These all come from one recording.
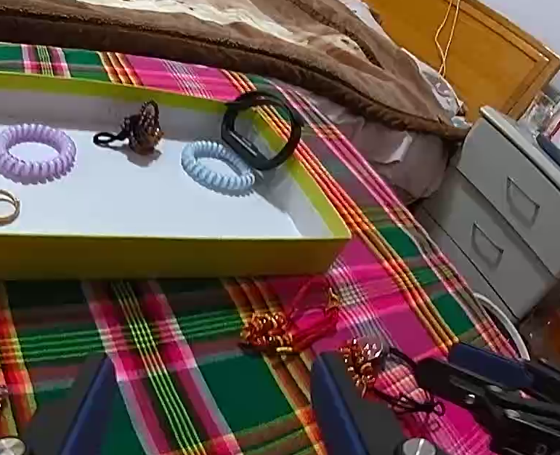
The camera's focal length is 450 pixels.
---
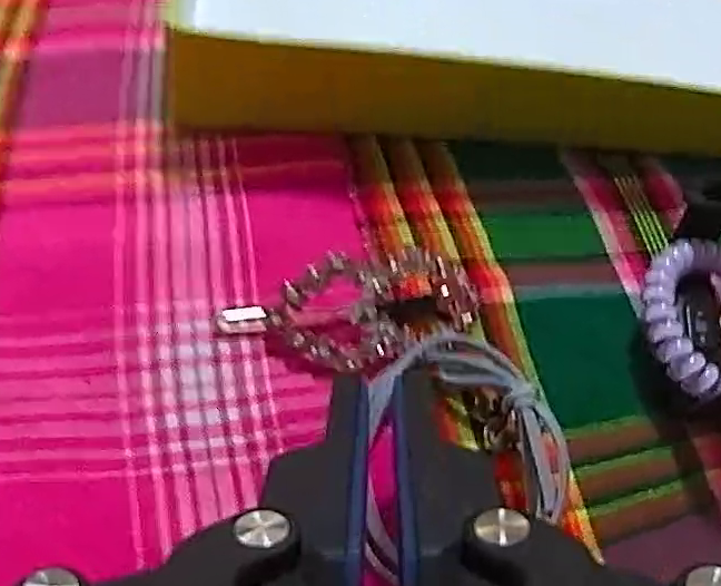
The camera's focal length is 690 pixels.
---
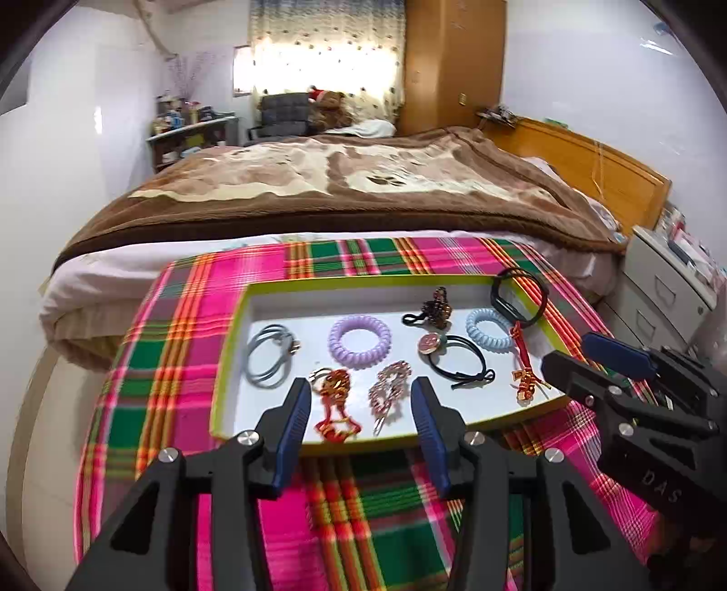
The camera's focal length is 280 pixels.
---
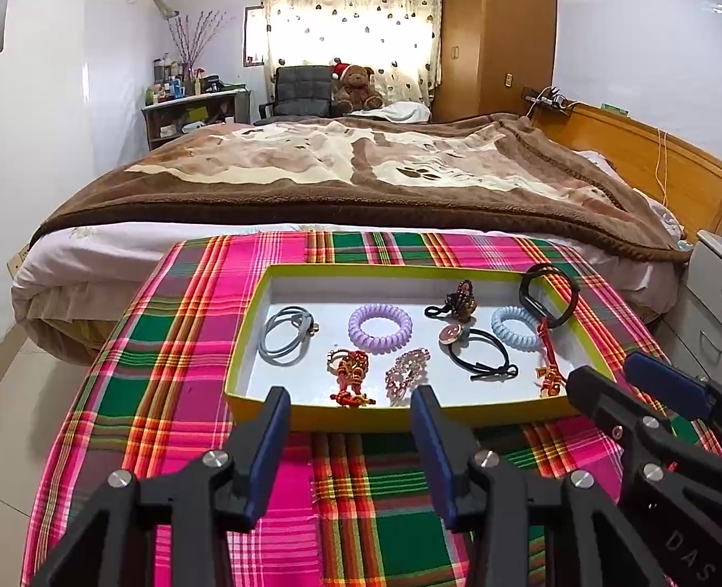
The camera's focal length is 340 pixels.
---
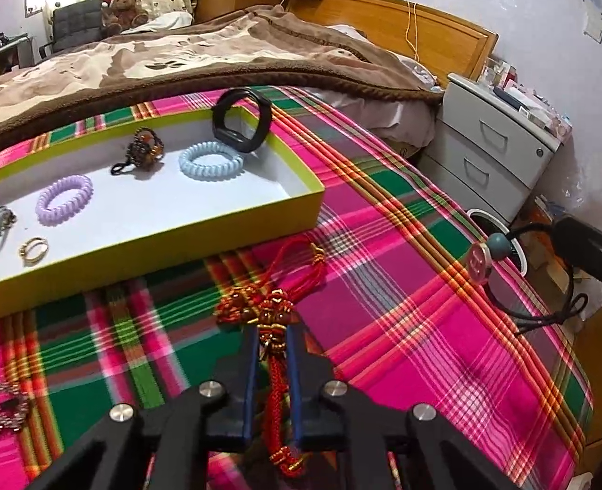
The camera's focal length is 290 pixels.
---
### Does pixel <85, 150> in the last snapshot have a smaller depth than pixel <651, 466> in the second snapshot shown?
Nope.

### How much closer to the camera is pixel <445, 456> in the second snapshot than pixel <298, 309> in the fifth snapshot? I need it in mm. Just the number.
52

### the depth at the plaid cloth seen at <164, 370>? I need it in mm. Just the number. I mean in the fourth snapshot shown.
222

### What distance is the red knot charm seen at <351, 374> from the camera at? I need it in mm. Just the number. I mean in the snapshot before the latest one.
228

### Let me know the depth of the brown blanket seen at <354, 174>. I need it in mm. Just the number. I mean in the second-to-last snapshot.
806

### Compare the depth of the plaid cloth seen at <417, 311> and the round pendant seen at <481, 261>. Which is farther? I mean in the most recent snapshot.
plaid cloth

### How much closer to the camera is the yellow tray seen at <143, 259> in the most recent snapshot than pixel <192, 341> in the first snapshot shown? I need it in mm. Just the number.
63

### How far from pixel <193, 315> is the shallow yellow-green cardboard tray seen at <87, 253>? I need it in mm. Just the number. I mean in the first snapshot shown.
61

